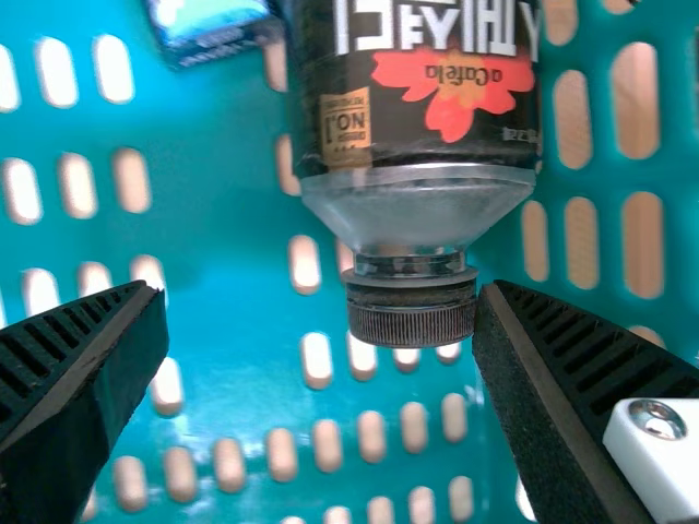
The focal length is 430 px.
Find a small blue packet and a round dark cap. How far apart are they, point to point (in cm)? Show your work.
Small blue packet: pixel (198, 32), depth: about 12.4 cm
Round dark cap: pixel (404, 317), depth: about 11.0 cm
Gap across the image: about 10.0 cm
Depth gap = 12.4 - 11.0 = 1.4 cm
Straight-line distance = sqrt(gap across the image^2 + depth gap^2) = sqrt(10.0^2 + 1.4^2) = 10.1 cm
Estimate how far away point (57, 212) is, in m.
0.144
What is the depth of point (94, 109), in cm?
14.3
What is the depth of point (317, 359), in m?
0.164
